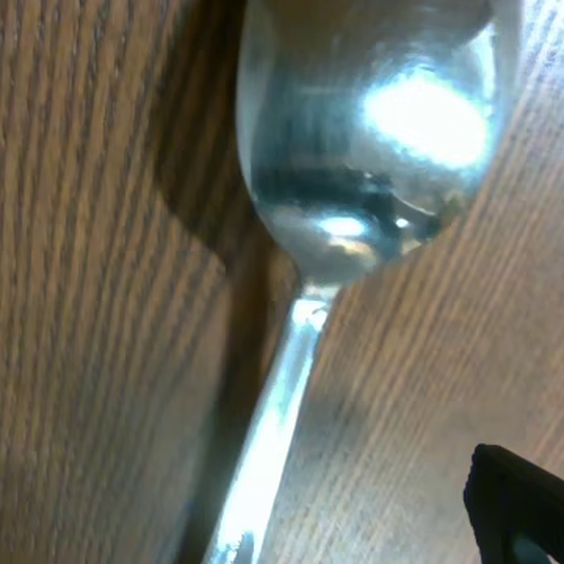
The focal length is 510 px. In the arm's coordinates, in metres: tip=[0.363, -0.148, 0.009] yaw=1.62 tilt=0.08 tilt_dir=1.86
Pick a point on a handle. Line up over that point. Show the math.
Handle: pixel (237, 538)
Where the gripper would land: (214, 410)
Offset right in the image ≈ 0.005 m
Offset up in the image ≈ -0.036 m
Image right, in the arm's axes = (cos(yaw), sin(yaw)) = (cos(1.62), sin(1.62)) = (-0.049, 0.999)
Image up, in the arm's axes = (-sin(yaw), cos(yaw)) = (-0.999, -0.049)
Move = offset right × image right + offset up × image up = 0.005 × (-0.049, 0.999) + (-0.036) × (-0.999, -0.049) = (0.036, 0.007) m
Target = tip + move = (0.363, -0.148) + (0.036, 0.007) = (0.399, -0.141) m
Distance to move = √(0.036² + 0.007²) = 0.037 m
Lined up before the move (within 0.02 m)? 0.037 ≥ 0.02, so no
